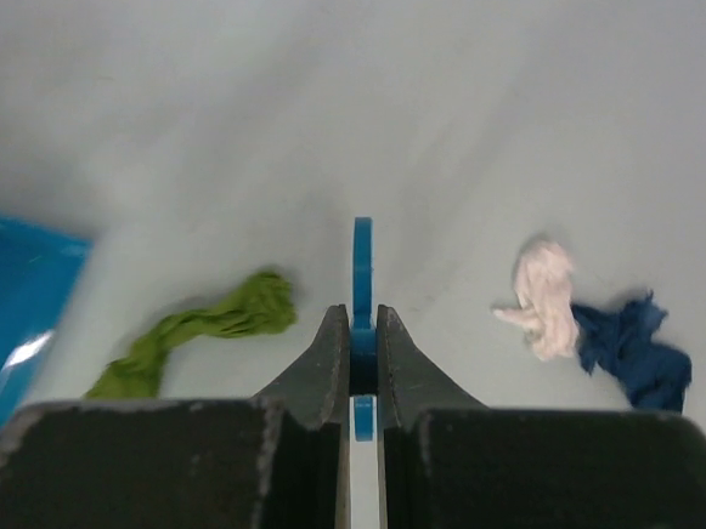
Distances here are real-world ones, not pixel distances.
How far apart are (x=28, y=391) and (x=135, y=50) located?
0.23 metres

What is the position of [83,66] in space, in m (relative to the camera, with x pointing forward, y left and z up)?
(0.317, 0.178, 0.131)

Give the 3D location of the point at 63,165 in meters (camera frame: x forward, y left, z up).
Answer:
(0.308, 0.185, 0.064)

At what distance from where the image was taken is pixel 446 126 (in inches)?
13.47

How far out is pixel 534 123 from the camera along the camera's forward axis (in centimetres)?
35.1

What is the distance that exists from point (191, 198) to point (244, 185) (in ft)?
0.12

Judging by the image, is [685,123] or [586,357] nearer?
[586,357]

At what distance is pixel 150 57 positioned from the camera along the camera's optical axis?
32.3 cm

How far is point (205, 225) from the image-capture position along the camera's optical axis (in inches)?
12.40

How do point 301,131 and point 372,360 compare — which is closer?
point 372,360

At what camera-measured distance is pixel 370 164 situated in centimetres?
33.2

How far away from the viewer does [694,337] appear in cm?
34.9

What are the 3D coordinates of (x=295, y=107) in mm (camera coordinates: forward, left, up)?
(331, 40, 109)

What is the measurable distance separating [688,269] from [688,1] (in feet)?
0.74

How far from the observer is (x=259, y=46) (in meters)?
0.33

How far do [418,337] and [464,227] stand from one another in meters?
0.09

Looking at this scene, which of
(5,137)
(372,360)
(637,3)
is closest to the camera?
(372,360)

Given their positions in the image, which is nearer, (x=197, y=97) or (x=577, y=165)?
(x=197, y=97)

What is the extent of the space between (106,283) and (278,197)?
122 millimetres

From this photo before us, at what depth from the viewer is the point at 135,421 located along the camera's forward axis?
35mm

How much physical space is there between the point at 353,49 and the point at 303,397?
0.32m

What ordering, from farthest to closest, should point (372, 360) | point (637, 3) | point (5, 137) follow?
point (637, 3)
point (5, 137)
point (372, 360)

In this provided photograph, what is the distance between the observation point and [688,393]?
1.127 ft
